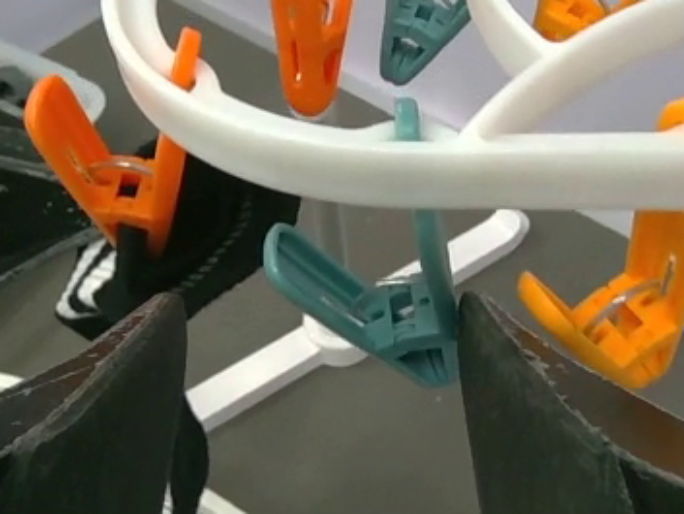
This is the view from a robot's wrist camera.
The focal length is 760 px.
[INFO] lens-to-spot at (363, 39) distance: 78.6 centimeters.
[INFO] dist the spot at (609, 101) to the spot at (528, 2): 10.6 centimeters.
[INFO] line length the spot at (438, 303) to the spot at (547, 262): 53.7 centimeters.
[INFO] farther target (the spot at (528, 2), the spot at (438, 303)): The spot at (528, 2).
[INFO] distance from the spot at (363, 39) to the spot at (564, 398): 73.4 centimeters.
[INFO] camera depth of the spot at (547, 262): 65.6 centimeters.
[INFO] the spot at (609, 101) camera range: 62.4 centimeters.
